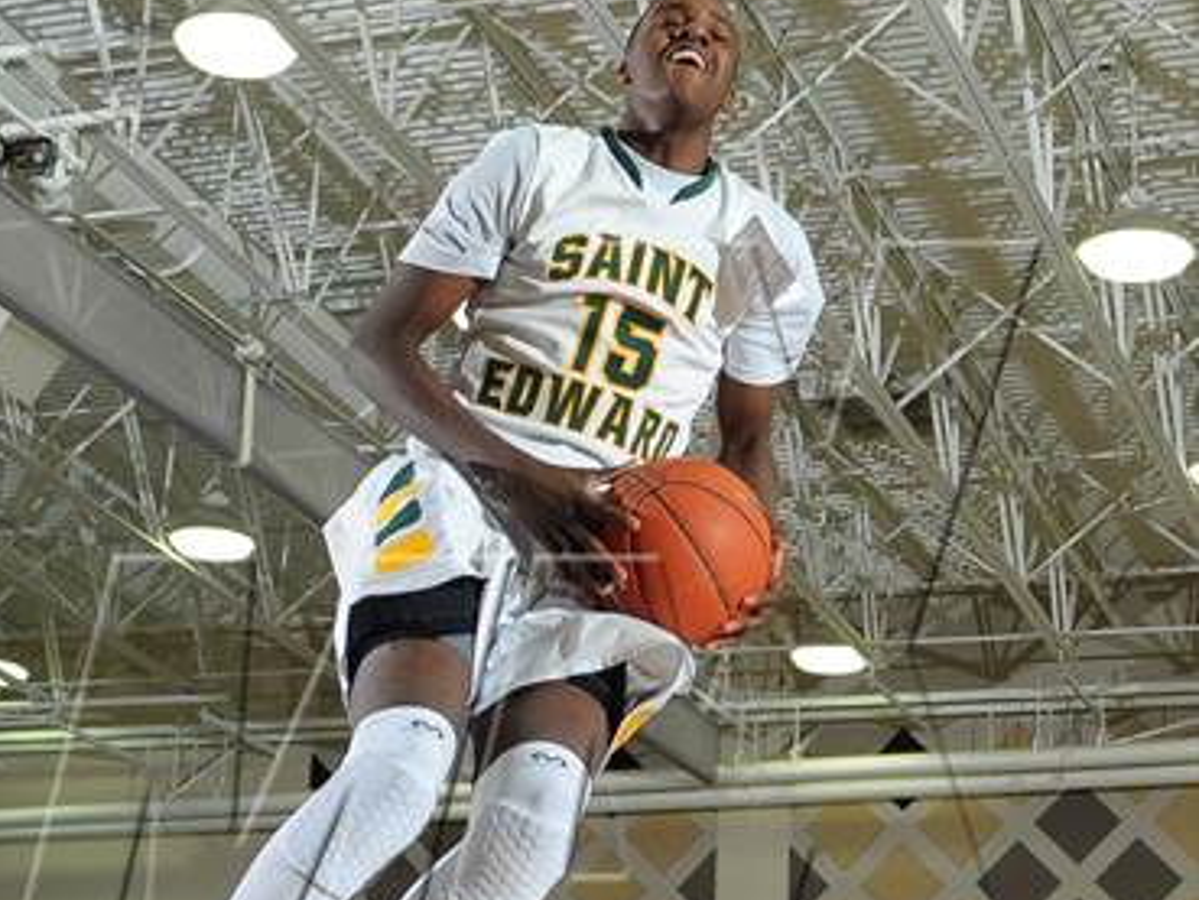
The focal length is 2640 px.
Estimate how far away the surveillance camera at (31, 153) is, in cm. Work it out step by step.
Edge pixels: (0, 155), (59, 155)
Actual span: about 30.3 cm
Span in pixels = 59 - 0 = 59 px
Depth = focal length * actual span / span in pixels = 2640 * 30.3 / 59 = 1355.8 cm
